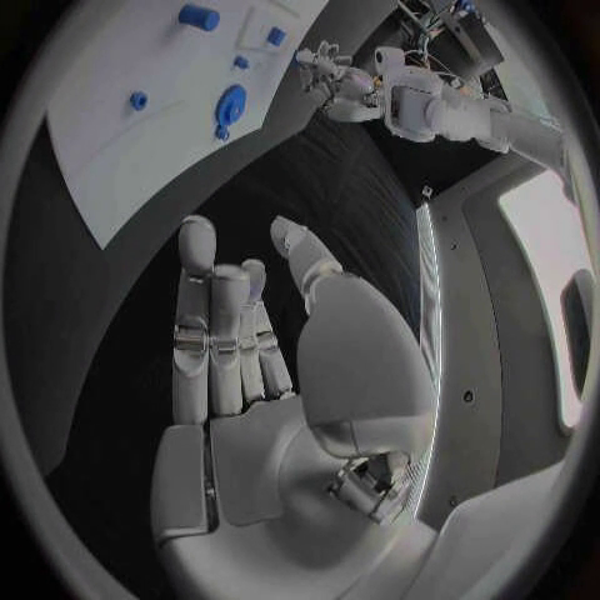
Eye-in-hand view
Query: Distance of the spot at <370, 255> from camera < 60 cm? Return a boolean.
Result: False
